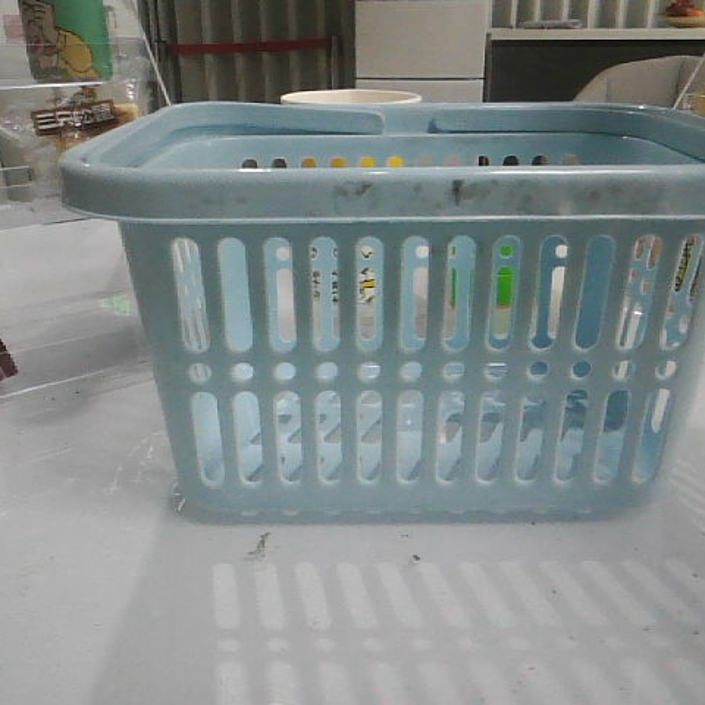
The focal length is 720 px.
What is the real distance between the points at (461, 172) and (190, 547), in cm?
22.1
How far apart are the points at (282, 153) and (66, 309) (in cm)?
28.5
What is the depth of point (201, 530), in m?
0.37
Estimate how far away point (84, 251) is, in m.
0.81
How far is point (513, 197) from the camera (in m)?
0.27
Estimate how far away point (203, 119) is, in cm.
46.1
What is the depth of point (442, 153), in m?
0.47
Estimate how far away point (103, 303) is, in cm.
65.1
